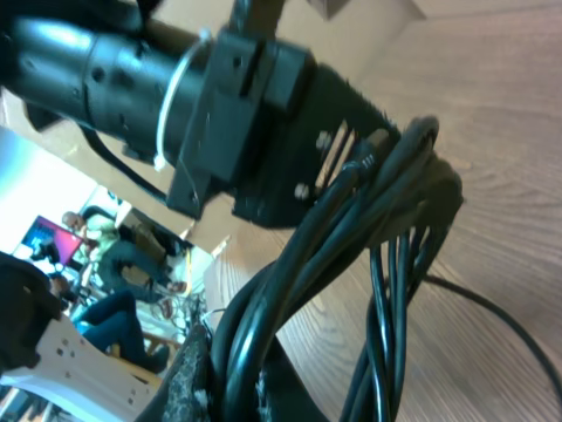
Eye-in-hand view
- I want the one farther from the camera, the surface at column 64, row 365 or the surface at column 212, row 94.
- the surface at column 64, row 365
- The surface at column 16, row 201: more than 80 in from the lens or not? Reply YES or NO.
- YES
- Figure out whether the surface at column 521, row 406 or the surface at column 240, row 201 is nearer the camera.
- the surface at column 240, row 201
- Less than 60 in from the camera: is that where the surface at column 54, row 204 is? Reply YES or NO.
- NO
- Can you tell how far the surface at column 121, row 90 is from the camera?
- 6.0 in
